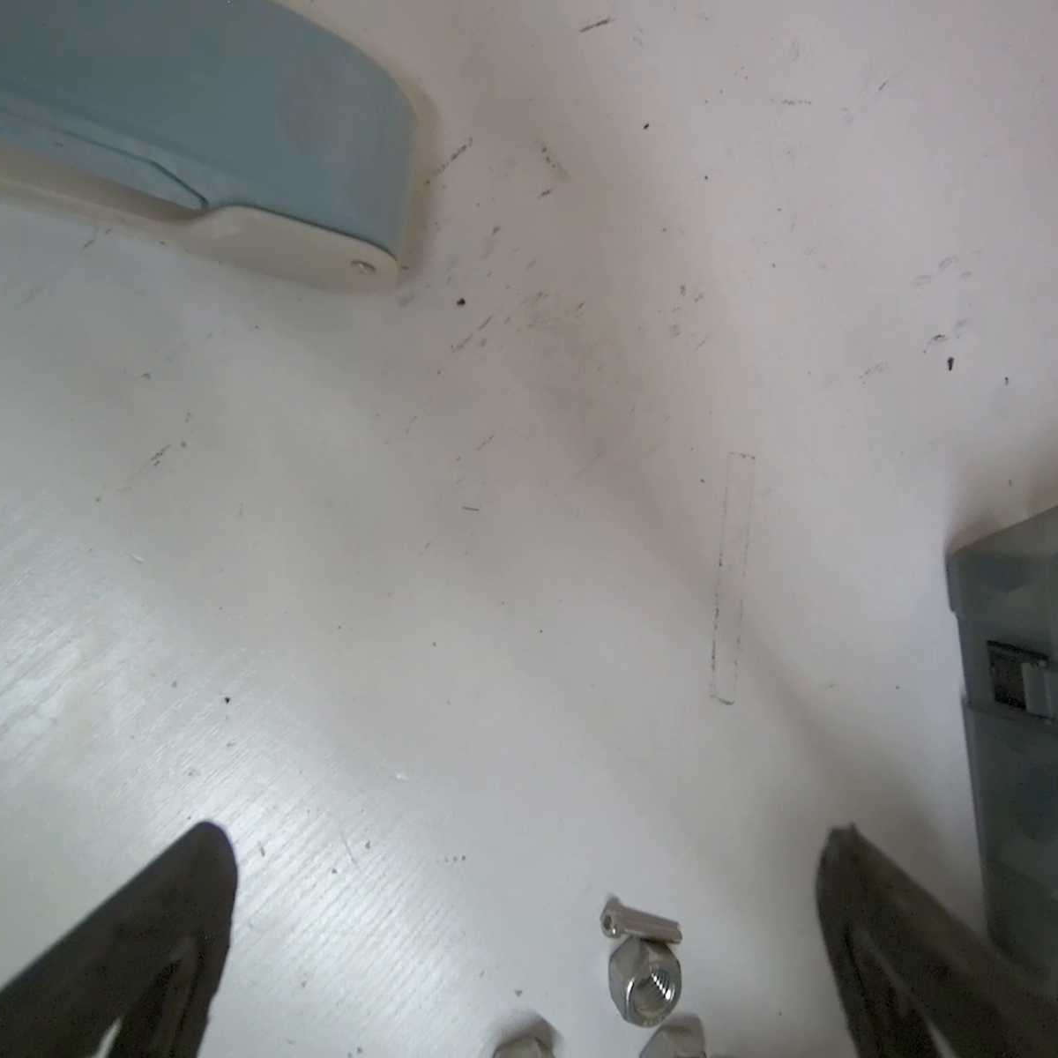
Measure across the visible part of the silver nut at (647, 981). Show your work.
Real size ≈ 2.7 cm
Edge pixels: (609, 981), (681, 981)
Apparent size = 681 - 609 = 72 px
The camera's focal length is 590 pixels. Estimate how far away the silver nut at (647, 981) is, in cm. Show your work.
Depth = focal length × real size / apparent size = 590 × 2.7 / 72 = 22.1 cm
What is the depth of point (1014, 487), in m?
0.276
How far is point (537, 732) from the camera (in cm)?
20.1
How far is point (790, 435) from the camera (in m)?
0.229
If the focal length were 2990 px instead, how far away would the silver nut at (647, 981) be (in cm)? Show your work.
Depth = focal length × real size / apparent size = 2990 × 2.7 / 72 = 112.1 cm
